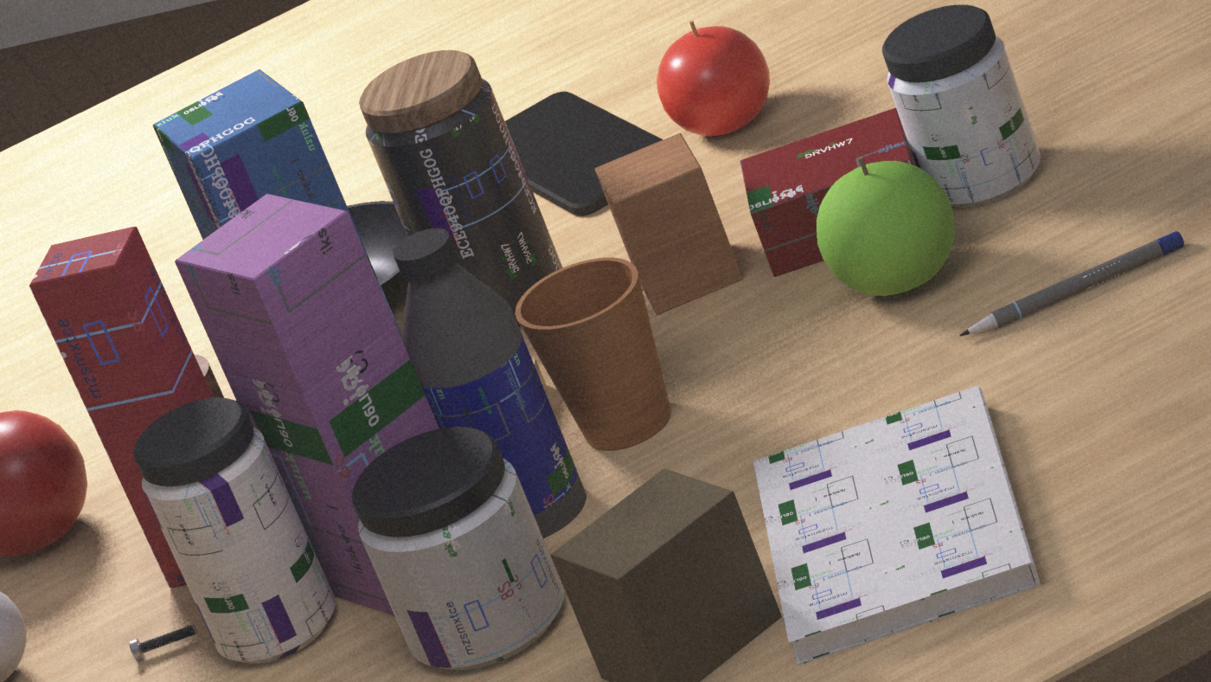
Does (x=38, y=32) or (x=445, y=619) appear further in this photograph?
(x=38, y=32)

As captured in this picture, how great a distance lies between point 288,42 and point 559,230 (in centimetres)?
44.5

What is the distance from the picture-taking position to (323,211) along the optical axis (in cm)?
216.3

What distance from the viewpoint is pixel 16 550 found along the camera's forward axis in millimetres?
2392

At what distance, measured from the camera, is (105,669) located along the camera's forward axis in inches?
89.66

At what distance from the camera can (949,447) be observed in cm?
215.2

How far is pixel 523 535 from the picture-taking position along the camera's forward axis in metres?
2.137

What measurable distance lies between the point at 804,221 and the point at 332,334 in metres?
0.336

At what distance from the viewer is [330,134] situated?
276.7 centimetres

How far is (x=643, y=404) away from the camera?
2281 millimetres

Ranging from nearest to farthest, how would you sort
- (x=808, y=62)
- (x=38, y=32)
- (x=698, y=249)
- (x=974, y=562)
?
(x=974, y=562), (x=698, y=249), (x=808, y=62), (x=38, y=32)

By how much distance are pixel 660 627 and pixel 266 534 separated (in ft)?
0.804

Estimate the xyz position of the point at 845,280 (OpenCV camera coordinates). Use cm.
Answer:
(12.8, -3.2, 231.9)

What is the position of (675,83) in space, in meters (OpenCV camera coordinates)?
(0.041, -0.151, 2.543)

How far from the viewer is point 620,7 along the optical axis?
2784 millimetres

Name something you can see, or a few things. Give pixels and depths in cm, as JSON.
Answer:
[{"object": "jar", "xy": [961, 105], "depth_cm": 235.2}]

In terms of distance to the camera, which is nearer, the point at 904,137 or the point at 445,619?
the point at 445,619

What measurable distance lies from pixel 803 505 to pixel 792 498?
1.1 centimetres
